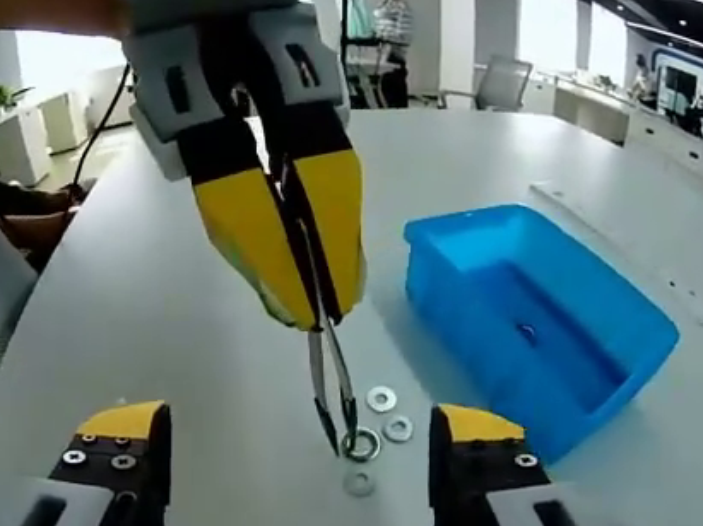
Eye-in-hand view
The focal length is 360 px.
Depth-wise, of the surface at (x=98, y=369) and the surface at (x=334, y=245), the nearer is the surface at (x=334, y=245).
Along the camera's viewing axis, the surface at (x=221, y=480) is 13.5 cm out.
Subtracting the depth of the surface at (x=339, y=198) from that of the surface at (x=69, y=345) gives 8.2 cm.
